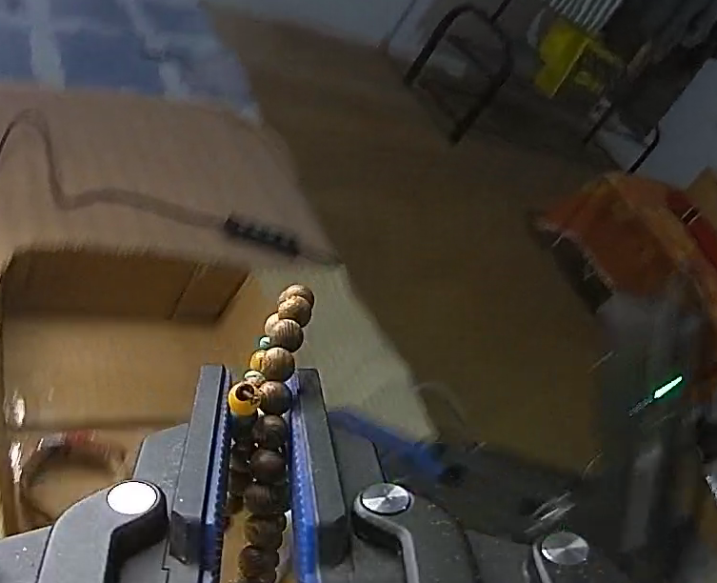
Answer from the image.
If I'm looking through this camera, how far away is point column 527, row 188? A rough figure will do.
1.96 m
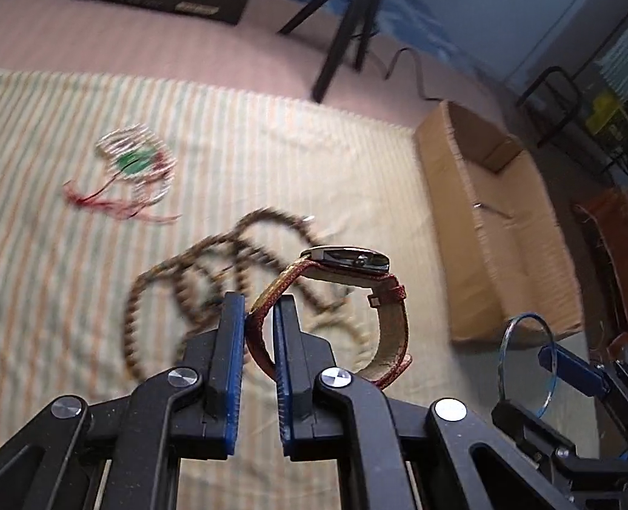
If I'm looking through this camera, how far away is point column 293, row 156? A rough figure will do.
0.32 m
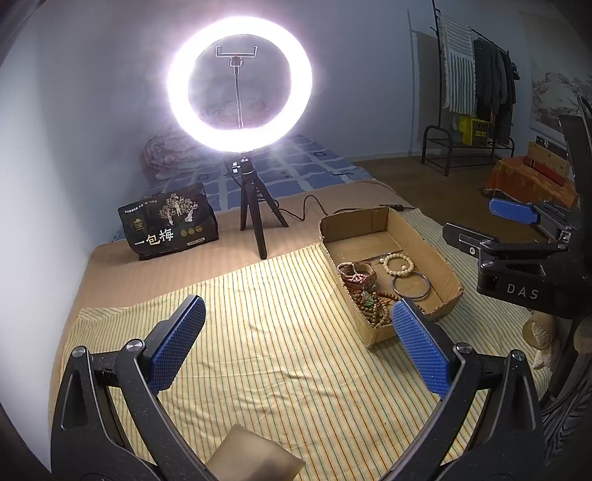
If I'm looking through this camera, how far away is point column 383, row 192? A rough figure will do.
0.68 m
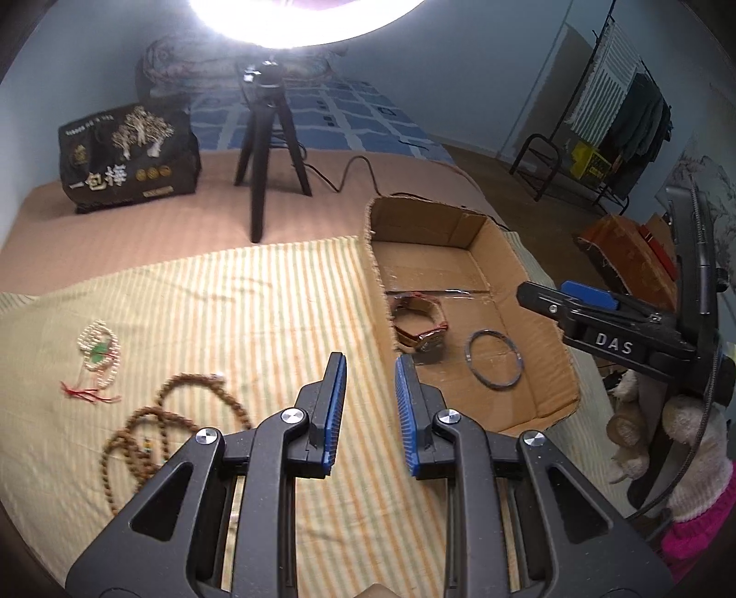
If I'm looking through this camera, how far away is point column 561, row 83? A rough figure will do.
1.29 m
